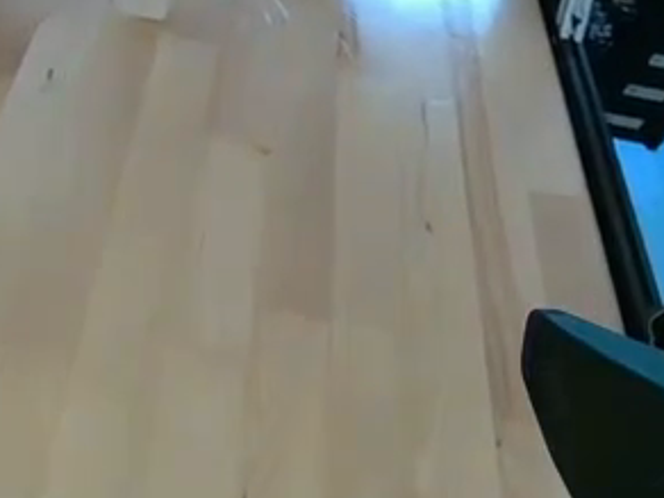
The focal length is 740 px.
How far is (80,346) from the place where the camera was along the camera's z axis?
0.392 metres

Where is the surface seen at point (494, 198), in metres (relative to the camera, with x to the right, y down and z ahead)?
(0.111, -0.036, 0.551)

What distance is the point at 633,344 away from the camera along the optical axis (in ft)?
0.332

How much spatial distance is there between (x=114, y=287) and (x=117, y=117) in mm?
140

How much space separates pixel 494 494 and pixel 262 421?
5.03 inches

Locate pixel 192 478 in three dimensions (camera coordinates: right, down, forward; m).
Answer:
(-0.071, 0.116, 0.372)

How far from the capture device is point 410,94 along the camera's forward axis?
59.2 centimetres

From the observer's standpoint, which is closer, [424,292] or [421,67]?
[424,292]

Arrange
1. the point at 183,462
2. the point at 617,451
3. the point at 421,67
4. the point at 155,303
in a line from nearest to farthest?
the point at 617,451 → the point at 183,462 → the point at 155,303 → the point at 421,67

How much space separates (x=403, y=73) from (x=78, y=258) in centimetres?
31.2

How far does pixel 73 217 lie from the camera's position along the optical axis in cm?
43.8

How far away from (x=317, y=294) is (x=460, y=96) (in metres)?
0.237

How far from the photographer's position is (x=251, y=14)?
0.598 metres

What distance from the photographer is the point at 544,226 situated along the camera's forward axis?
0.548 metres

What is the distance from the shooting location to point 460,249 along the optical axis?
1.685 ft

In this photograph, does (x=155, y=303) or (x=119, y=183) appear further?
(x=119, y=183)

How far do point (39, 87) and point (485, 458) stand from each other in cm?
37.1

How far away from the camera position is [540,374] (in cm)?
11.0

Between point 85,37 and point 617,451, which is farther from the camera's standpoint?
point 85,37

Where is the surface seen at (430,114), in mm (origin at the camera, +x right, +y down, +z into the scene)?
(73, -103, 586)

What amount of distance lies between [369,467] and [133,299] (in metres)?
0.159

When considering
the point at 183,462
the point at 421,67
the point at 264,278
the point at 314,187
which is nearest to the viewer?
the point at 183,462

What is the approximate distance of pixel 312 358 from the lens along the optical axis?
432 mm
